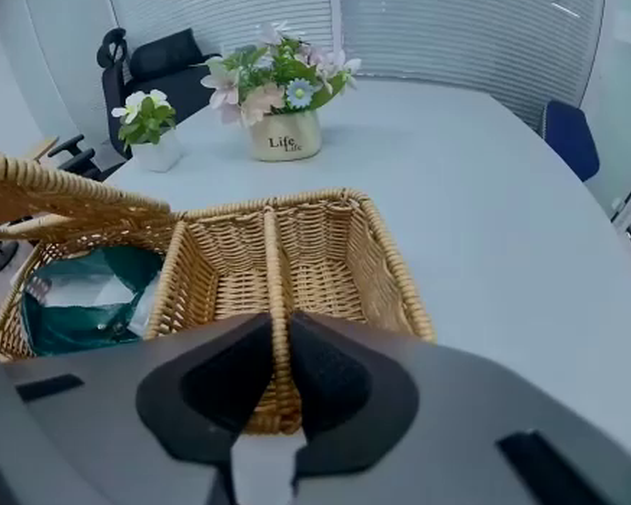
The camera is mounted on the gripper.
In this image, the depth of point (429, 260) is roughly 213 millimetres.
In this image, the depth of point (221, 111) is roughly 239 millimetres.
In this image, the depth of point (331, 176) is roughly 297 millimetres.
